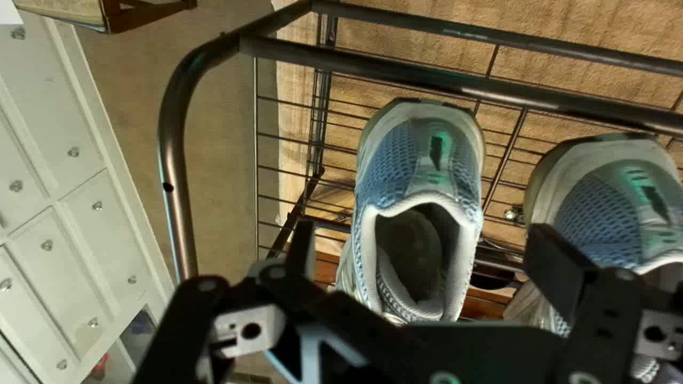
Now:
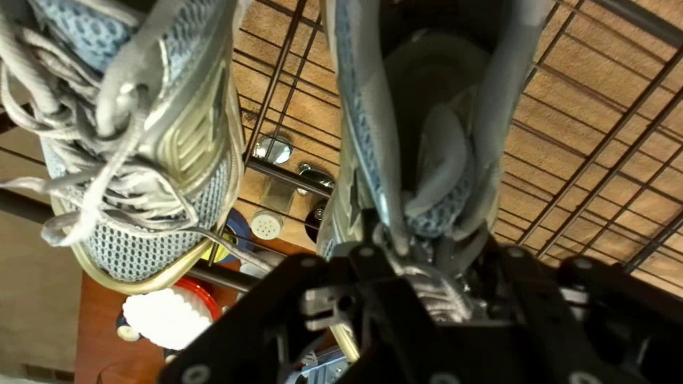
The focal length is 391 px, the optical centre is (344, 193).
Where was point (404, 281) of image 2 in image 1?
on the gripper
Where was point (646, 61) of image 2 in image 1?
out of view
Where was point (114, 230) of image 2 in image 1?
hidden
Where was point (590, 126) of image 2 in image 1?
out of view
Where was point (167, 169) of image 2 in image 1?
hidden
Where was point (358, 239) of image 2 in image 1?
moved
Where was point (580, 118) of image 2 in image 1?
out of view
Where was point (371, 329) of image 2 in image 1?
on the gripper
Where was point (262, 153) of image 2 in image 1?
hidden
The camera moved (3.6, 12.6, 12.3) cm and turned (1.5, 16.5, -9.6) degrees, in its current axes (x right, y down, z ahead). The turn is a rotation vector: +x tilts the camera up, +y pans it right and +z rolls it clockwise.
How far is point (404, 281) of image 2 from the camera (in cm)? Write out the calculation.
Same point in image 1: it moves with the camera, so can't triangulate
Depth ≈ 10.3 cm
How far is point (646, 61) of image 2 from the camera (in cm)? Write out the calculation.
Same point in image 1: out of view, so can't triangulate
Depth ≈ 36.7 cm
